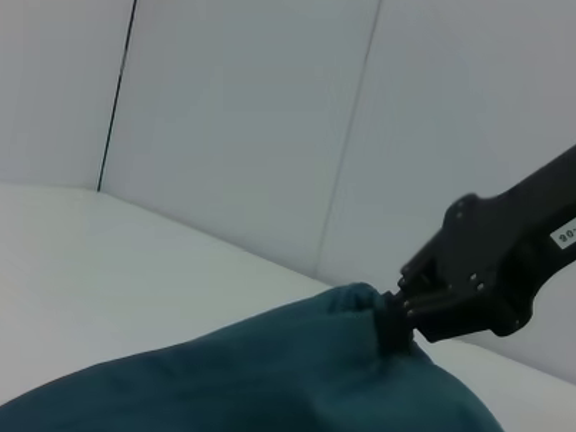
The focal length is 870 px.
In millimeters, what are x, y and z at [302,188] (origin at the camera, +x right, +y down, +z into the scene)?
(17, -33, 1050)

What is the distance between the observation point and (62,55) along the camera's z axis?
1.151m

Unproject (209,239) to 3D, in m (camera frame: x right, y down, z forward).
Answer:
(-0.100, 0.030, 1.105)

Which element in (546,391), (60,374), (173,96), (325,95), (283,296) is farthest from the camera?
(173,96)

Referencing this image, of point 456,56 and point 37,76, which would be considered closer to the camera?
point 456,56

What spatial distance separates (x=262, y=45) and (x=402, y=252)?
325 millimetres

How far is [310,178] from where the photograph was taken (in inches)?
41.06

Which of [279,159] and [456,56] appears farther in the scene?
[279,159]

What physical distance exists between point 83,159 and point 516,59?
61.4 centimetres

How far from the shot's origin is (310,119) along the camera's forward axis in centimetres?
104.6

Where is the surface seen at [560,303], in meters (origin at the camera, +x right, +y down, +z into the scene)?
(0.257, 0.084, 0.856)

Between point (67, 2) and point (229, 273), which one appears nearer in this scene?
point (229, 273)

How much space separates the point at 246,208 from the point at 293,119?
5.06 inches

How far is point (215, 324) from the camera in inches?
28.81

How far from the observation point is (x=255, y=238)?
1.091 m

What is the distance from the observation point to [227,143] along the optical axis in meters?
1.122

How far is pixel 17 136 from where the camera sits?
1.128m

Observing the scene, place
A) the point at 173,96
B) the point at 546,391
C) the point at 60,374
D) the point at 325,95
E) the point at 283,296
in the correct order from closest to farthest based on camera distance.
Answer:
the point at 60,374 → the point at 546,391 → the point at 283,296 → the point at 325,95 → the point at 173,96

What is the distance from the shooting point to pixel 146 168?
120.7 centimetres

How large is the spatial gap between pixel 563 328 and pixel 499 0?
332 mm

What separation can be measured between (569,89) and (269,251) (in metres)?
0.394

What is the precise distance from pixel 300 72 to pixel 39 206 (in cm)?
35.6

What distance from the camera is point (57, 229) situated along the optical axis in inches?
37.11
